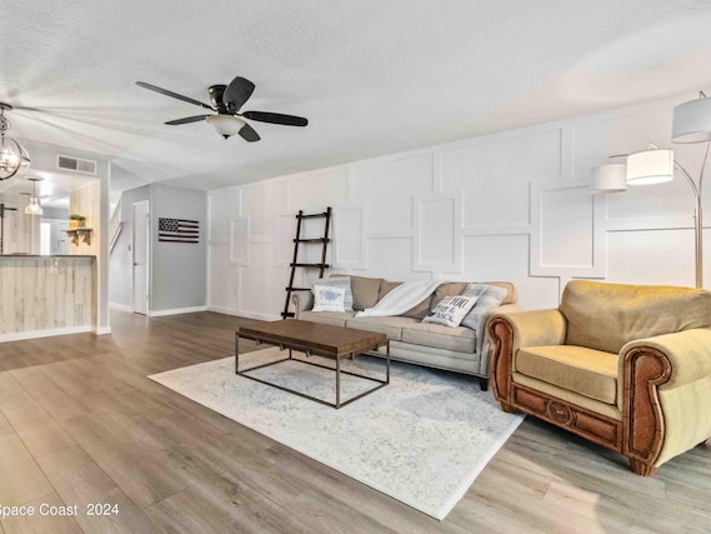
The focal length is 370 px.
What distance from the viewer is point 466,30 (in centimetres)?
225

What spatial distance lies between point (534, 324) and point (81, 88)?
394cm

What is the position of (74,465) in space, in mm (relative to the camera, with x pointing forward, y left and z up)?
(1893, 1483, -1046)

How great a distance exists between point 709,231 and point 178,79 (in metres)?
4.35

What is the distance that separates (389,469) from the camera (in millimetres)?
1937

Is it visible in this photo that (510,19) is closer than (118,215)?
Yes

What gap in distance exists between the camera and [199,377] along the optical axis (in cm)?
331

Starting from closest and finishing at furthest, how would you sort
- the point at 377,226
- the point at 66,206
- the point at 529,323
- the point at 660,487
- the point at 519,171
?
1. the point at 660,487
2. the point at 529,323
3. the point at 519,171
4. the point at 377,226
5. the point at 66,206

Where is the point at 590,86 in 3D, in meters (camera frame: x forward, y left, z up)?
(2.99, -1.85, 1.42)

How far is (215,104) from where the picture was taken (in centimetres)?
287

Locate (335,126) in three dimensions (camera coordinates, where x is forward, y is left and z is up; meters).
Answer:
(3.82, 0.21, 1.45)

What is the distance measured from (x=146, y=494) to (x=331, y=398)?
1.44 meters

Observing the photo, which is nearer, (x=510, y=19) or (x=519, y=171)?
(x=510, y=19)

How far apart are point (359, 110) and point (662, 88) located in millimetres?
2439

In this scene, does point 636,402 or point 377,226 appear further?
point 377,226

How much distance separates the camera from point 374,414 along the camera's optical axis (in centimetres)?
261

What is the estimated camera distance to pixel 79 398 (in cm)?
277

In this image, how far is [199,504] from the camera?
1633mm

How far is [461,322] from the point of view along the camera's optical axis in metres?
3.45

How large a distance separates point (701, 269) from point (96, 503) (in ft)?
13.5

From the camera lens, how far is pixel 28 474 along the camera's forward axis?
181 cm

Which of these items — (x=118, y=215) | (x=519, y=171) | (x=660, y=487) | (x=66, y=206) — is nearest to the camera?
(x=660, y=487)

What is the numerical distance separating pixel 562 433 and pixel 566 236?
1.98 metres
